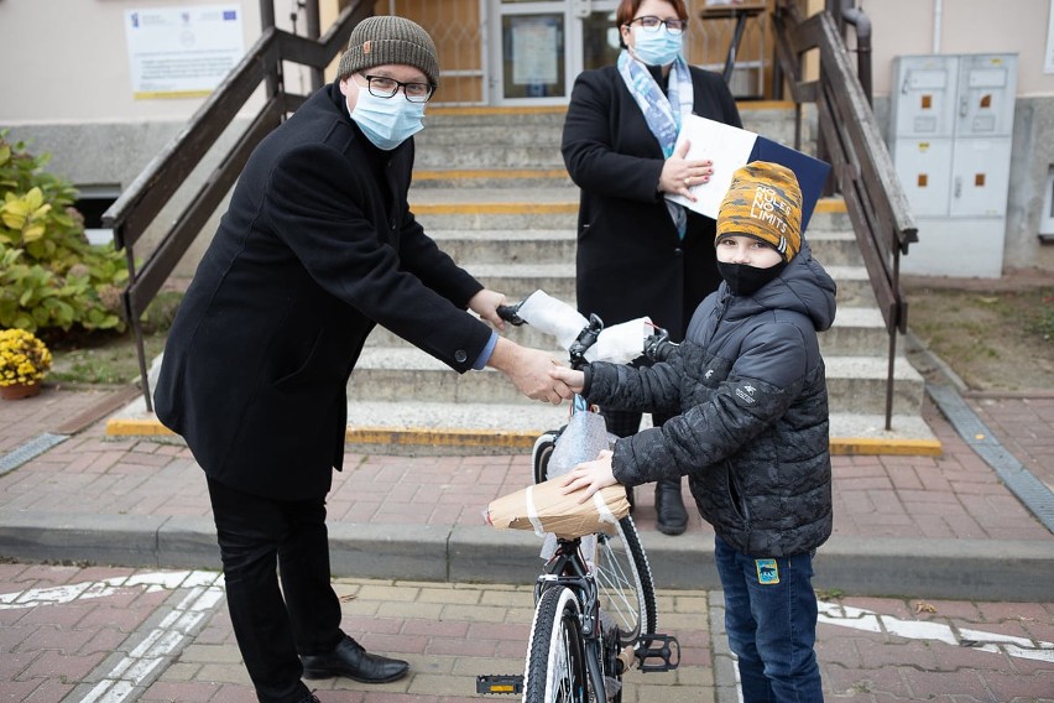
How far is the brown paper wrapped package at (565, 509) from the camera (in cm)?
225.4
